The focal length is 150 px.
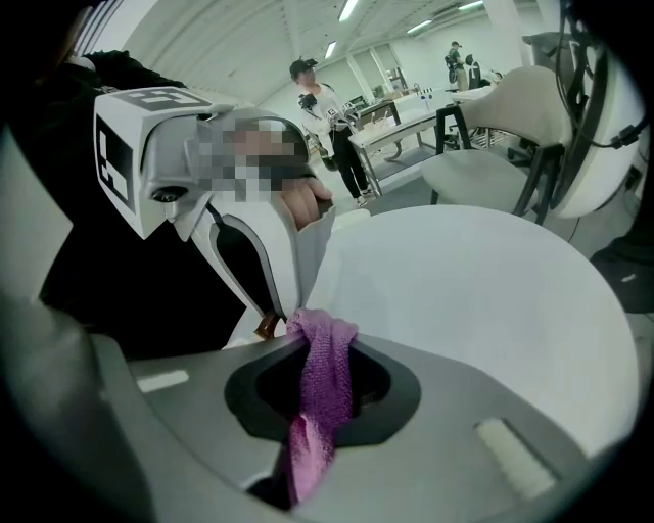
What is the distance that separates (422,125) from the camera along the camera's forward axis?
2.845ft

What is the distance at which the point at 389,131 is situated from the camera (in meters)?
0.942
